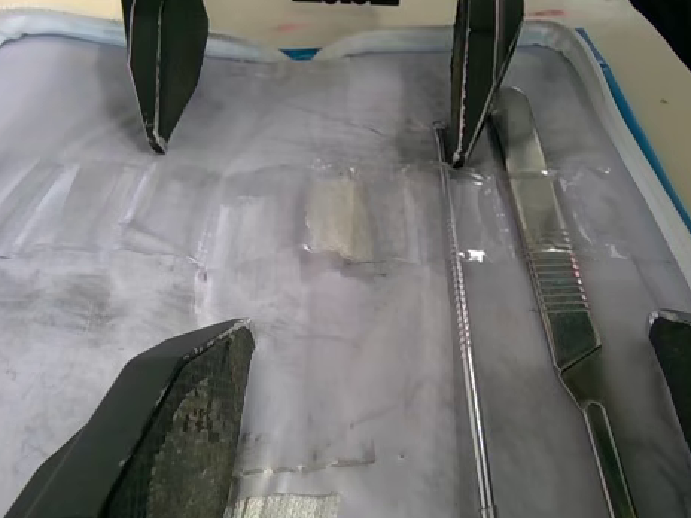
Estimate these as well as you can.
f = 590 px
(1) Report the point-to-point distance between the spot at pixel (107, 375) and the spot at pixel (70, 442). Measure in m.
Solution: 0.034
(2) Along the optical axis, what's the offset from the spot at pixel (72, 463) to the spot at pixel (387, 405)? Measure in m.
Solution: 0.031
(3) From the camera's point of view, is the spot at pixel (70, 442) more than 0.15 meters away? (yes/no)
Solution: no
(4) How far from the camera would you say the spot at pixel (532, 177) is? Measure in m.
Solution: 0.126
